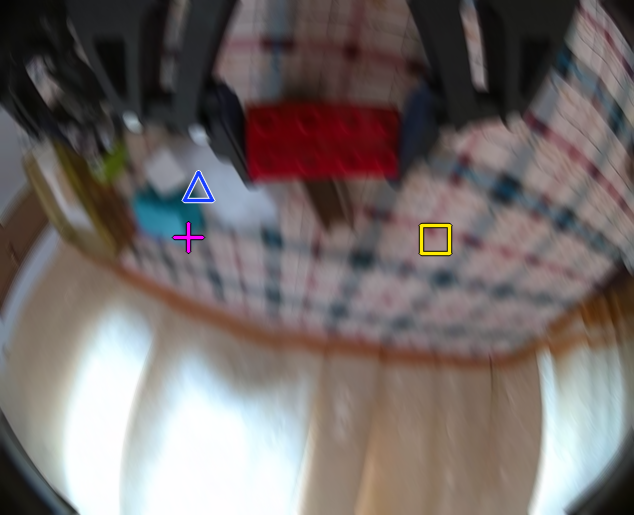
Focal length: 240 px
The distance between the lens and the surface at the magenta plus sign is 197 millimeters.
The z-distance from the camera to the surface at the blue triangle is 156 millimeters.
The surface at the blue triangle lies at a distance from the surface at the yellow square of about 186 millimeters.
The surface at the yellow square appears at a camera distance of 180 millimeters.
